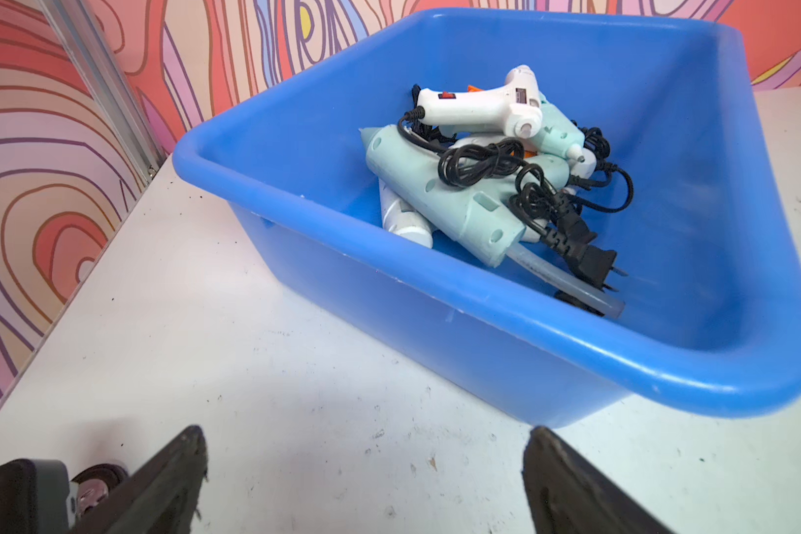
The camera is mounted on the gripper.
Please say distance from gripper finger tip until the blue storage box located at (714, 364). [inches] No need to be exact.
About 4 inches.
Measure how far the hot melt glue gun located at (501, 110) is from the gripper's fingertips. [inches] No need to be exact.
About 11 inches.
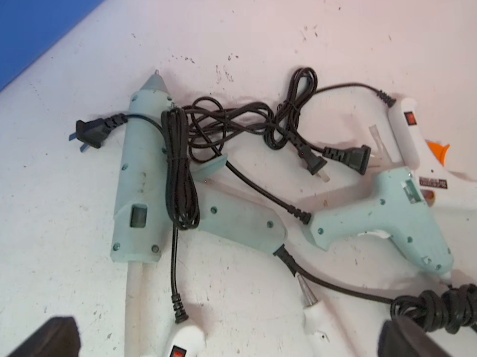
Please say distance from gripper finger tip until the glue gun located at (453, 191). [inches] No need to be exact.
About 13 inches.
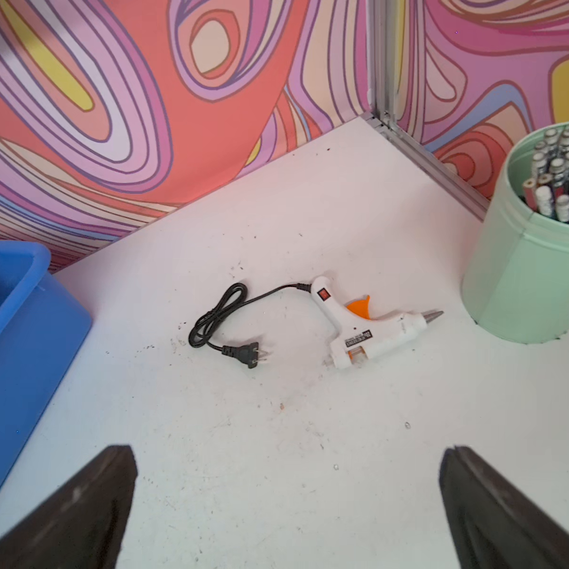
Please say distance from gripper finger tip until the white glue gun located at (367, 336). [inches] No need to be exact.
About 10 inches.
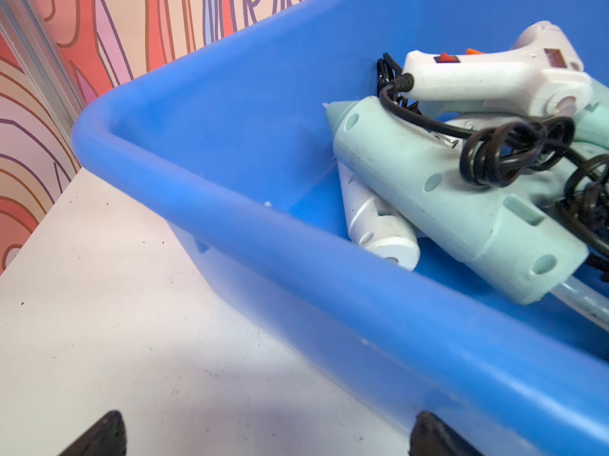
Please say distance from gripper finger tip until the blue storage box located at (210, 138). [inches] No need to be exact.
About 6 inches.
